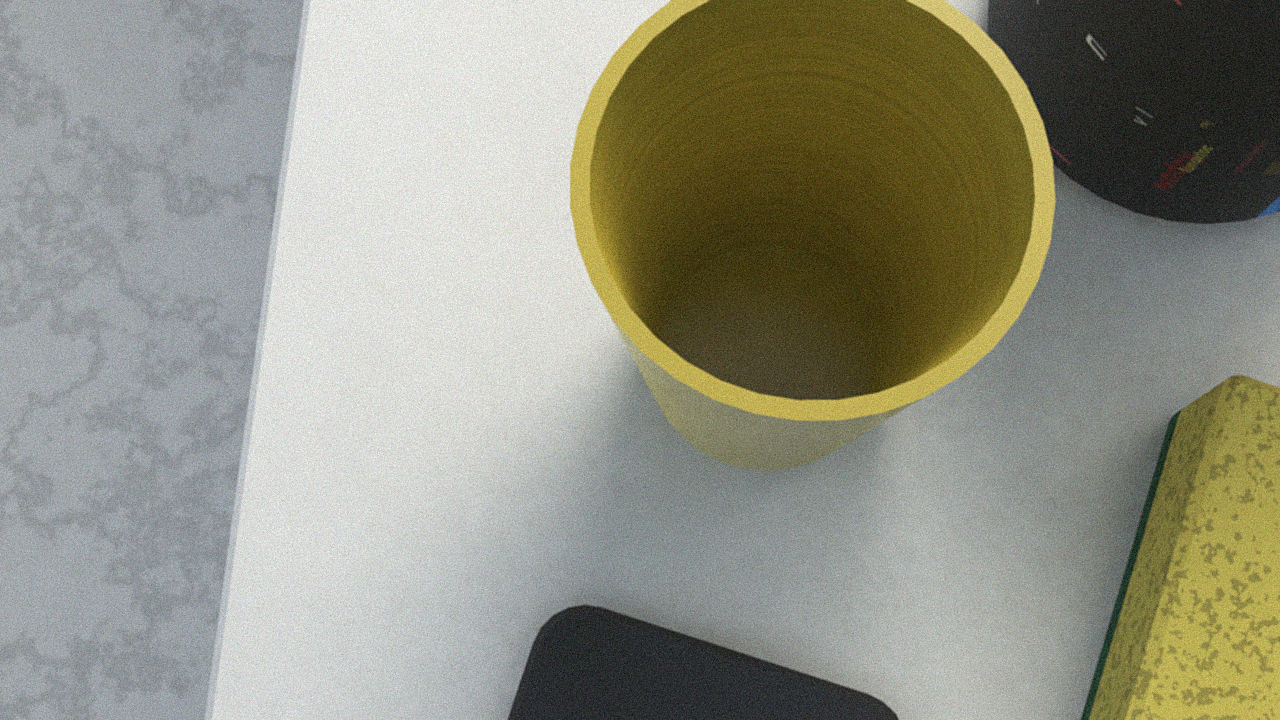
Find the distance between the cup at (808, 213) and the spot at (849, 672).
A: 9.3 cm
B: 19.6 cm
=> A
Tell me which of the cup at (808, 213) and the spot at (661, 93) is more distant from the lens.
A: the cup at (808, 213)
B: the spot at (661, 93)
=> A
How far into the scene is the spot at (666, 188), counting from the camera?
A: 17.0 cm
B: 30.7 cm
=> B
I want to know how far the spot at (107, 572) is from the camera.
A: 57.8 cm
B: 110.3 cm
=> B
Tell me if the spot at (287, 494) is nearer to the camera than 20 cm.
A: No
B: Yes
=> A
